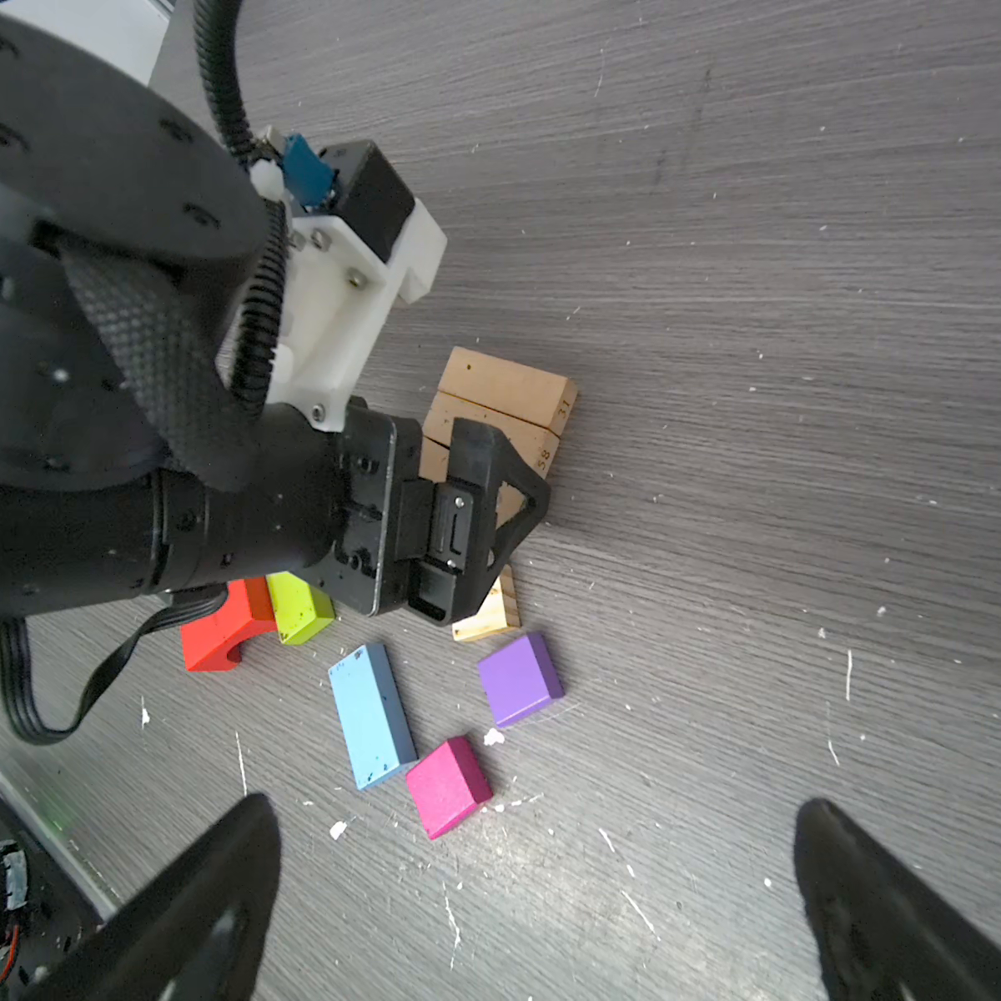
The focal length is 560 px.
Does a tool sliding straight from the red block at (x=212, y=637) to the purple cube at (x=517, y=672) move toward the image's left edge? No.
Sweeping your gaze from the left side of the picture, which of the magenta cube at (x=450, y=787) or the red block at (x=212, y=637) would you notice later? The magenta cube.
